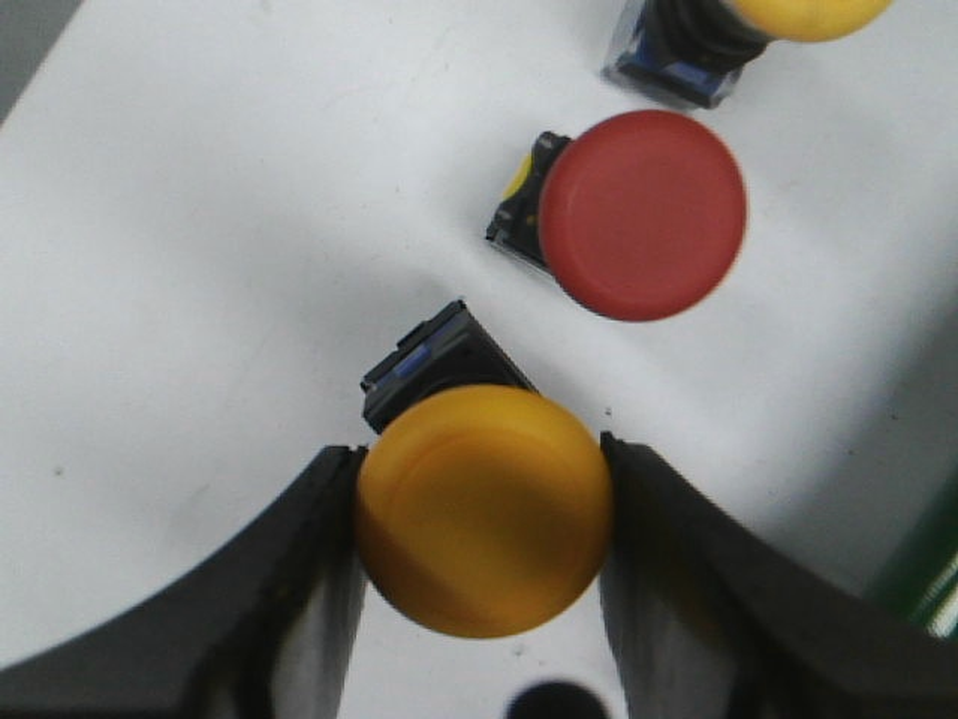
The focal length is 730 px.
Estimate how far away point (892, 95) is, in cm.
21.1
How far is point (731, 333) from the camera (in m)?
0.215
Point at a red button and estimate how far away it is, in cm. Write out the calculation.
Pixel: (641, 211)
Endpoints: (567, 292), (719, 139)
Apparent size = sqrt((719 - 567)**2 + (292 - 139)**2) = 216 px
Real size ~ 3.8 cm
Depth = focal length * real size / apparent size = 730 * 3.8 / 216 = 12.8 cm
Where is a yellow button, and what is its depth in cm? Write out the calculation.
Pixel: (482, 519)
Endpoints: (358, 511), (611, 511)
Apparent size = 611 - 358 = 253 px
Real size ~ 3.9 cm
Depth = focal length * real size / apparent size = 730 * 3.9 / 253 = 11.3 cm
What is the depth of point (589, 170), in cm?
12.8
